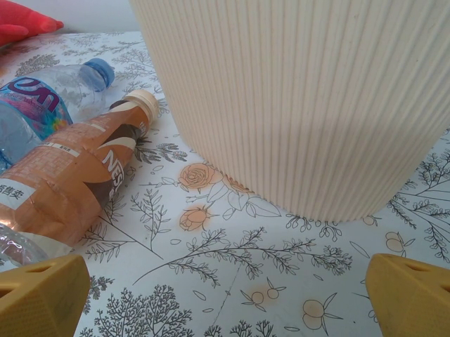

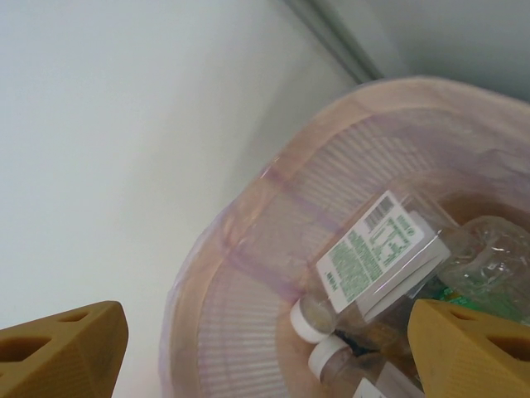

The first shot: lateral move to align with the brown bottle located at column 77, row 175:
0.088 metres to the left.
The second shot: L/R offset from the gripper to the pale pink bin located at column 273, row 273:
0.006 metres to the right.
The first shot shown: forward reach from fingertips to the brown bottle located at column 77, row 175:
0.076 metres.
